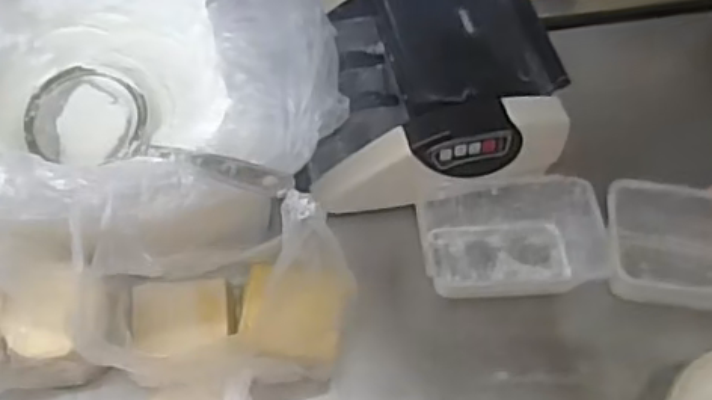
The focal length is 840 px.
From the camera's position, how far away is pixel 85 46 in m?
0.725

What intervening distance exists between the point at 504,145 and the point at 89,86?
0.367 m

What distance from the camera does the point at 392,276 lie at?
0.770 m

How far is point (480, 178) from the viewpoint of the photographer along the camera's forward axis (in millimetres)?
783

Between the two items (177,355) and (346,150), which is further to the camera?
(346,150)

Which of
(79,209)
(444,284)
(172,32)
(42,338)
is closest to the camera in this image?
(79,209)

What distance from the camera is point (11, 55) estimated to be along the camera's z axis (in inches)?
27.40

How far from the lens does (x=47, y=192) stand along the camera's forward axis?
22.93 inches

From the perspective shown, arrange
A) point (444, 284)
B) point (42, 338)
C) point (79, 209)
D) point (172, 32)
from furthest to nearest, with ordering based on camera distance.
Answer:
point (444, 284), point (172, 32), point (42, 338), point (79, 209)

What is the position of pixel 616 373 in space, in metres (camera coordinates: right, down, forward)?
(0.227, 0.152, 0.742)

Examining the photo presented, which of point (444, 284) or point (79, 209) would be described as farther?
point (444, 284)

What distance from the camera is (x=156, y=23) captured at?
70.4 centimetres

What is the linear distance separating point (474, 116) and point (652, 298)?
229mm

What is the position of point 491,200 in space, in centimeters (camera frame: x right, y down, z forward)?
(12.7, 0.0, 80.0)

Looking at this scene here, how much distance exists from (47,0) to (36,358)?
295 mm

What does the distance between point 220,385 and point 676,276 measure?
446mm

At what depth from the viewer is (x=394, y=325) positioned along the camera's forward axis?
0.753m

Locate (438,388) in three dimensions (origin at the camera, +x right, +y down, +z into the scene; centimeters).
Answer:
(7.1, 16.4, 73.3)

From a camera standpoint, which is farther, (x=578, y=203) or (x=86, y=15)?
(x=578, y=203)

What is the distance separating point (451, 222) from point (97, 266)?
0.354m

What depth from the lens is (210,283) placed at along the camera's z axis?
28.65 inches

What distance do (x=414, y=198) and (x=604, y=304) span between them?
201 millimetres

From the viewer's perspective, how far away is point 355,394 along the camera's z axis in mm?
717
